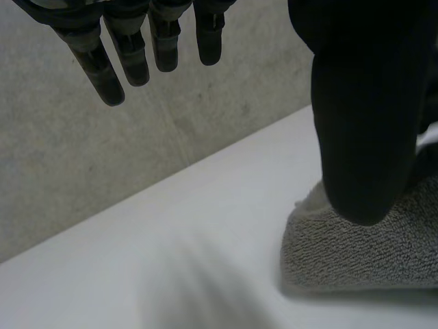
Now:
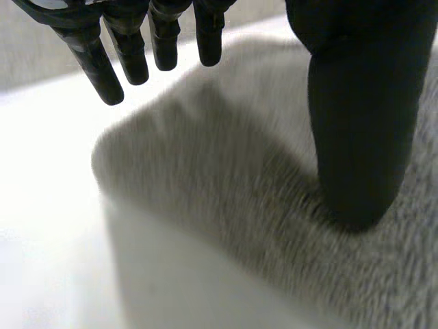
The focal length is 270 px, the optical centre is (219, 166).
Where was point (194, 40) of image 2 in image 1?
[250, 136]
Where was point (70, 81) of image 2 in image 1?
[155, 191]
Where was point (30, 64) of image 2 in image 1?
[122, 183]
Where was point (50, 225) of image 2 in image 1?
out of view
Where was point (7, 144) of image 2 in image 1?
[122, 261]
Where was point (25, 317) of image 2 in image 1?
out of view
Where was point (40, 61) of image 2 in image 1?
[130, 179]
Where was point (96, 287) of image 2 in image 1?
out of view
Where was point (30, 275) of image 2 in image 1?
out of view
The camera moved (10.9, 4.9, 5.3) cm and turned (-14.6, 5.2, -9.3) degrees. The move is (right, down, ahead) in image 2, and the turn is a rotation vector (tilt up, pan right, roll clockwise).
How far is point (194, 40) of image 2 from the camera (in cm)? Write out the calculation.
In image 1: (250, 136)
Lens distortion: small
Corrected for the turn = (250, 136) rotated by (14.6, -5.2, 9.3) degrees = (237, 67)
Parallax in x = 237 - 194 = 43 px
Pixels from centre = 237 - 219 = 18 px
Depth = (focal length * move right - pixels from centre * move ahead) / parallax = (270 * 10.9 - 18 * 5.3) / 43 = (2943 - 95.4) / 43 = 2847.6 / 43 = 66.2 cm
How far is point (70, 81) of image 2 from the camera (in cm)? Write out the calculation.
In image 1: (155, 191)
Lens distortion: small
Corrected for the turn = (155, 191) rotated by (14.6, -5.2, 9.3) degrees = (130, 108)
Parallax in x = 130 - 70 = 60 px
Pixels from centre = 130 - 219 = -89 px
Depth = (focal length * move right - pixels from centre * move ahead) / parallax = (270 * 10.9 - (-89) * 5.3) / 60 = (2943 - (-471.7)) / 60 = 3414.7 / 60 = 56.9 cm
